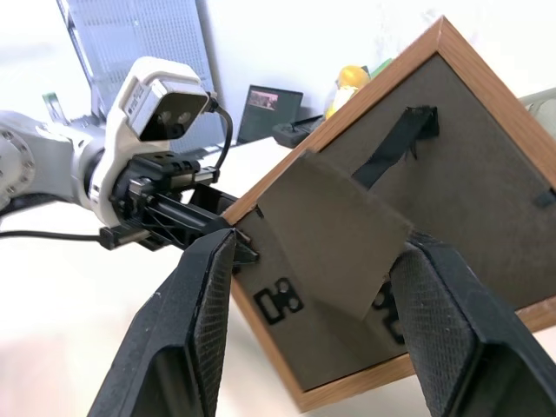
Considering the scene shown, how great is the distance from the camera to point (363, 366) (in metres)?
0.145

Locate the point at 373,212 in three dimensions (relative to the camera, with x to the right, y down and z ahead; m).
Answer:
(0.026, 0.001, 0.091)

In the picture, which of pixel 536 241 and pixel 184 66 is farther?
pixel 184 66

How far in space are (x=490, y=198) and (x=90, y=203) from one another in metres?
0.225

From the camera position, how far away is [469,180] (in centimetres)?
11.5

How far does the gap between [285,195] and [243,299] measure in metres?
0.082

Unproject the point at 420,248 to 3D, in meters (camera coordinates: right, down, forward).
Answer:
(0.035, 0.010, 0.080)

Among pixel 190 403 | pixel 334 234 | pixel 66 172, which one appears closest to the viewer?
pixel 190 403

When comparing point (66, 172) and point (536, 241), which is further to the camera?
point (66, 172)

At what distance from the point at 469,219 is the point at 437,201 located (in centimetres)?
1.2

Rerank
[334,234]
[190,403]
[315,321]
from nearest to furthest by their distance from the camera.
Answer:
[190,403], [334,234], [315,321]

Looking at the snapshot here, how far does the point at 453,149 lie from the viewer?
117mm

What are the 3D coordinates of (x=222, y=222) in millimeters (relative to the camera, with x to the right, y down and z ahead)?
(-25, 7, 166)

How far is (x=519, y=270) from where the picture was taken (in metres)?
0.113

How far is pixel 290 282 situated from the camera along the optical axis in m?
0.155

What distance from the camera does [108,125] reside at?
0.210 m

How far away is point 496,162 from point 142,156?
0.183 metres

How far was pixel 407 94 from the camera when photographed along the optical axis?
0.398 feet

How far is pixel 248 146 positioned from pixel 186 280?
700mm

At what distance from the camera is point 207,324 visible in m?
0.067

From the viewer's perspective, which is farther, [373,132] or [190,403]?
[373,132]

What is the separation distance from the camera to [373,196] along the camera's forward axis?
0.092 m

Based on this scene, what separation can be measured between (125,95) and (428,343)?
7.72 inches
